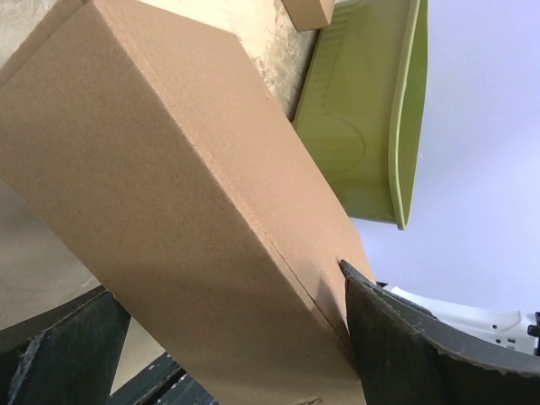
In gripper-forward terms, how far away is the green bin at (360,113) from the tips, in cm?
33.8 cm.
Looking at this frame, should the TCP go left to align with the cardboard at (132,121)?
Yes.
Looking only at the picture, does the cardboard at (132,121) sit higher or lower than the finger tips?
Higher.
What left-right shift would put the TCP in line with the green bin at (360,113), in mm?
150 mm to the right.
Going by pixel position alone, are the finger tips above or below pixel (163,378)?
Above.
